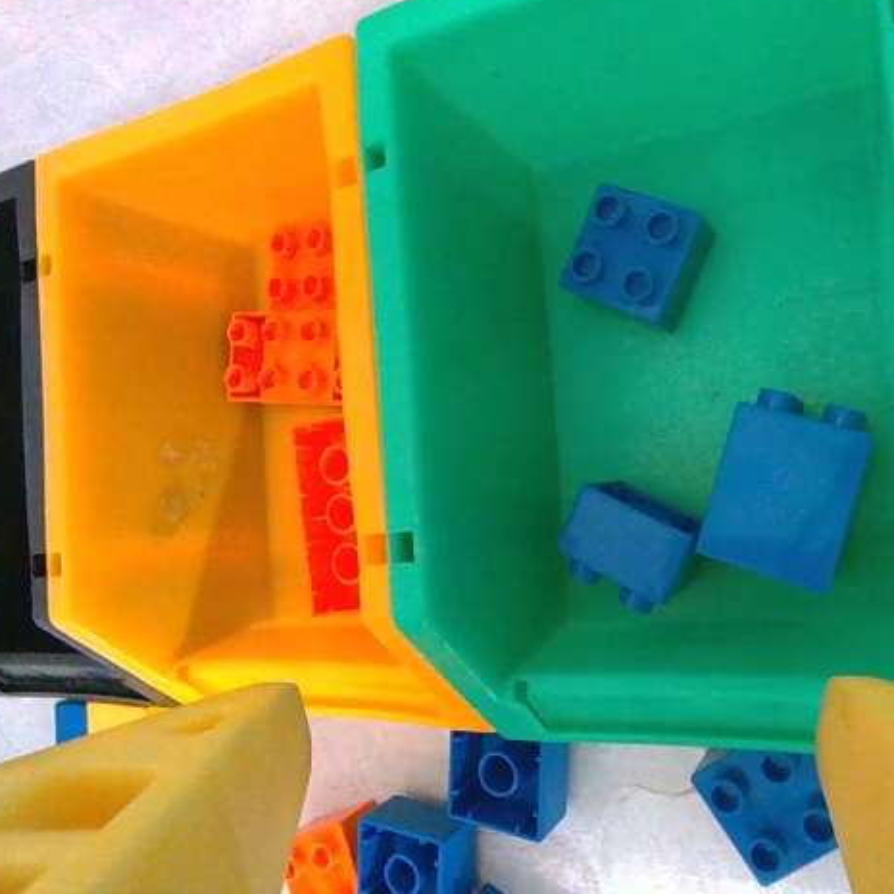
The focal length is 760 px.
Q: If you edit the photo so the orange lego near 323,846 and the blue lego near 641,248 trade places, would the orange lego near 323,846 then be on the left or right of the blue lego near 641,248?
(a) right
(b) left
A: (a) right
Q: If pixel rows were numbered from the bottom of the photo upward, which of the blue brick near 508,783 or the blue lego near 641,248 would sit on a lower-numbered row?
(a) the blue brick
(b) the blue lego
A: (a) the blue brick
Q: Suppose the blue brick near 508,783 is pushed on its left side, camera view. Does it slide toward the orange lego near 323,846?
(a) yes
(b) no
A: (b) no
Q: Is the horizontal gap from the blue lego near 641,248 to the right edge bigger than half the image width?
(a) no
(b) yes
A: (a) no
